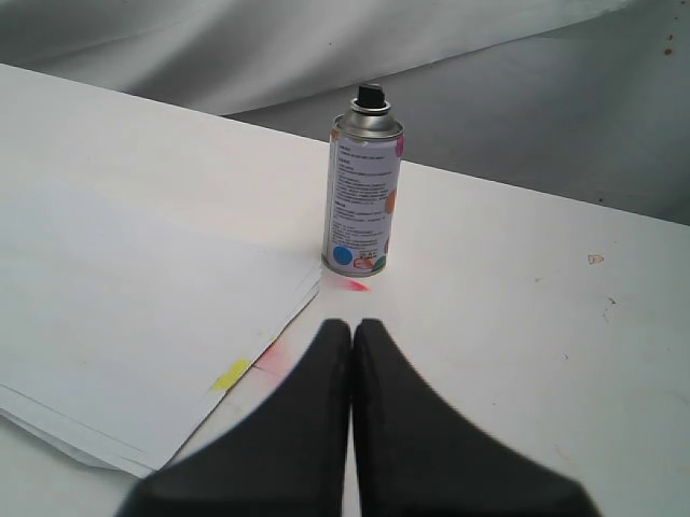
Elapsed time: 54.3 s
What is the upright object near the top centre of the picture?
A spray can

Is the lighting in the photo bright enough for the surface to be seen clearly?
Yes, it is adequately lit.

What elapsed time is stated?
54.3 s

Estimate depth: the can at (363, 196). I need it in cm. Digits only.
42.7

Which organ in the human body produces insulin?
The pancreas

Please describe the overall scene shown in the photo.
A spray can with a black nozzle stands on a white surface, beside white paper lying on the left. There are pink and yellow marks near the edge of the paper, and pale sheeting is visible in the background. Dark gripper fingers extend into view from the bottom.

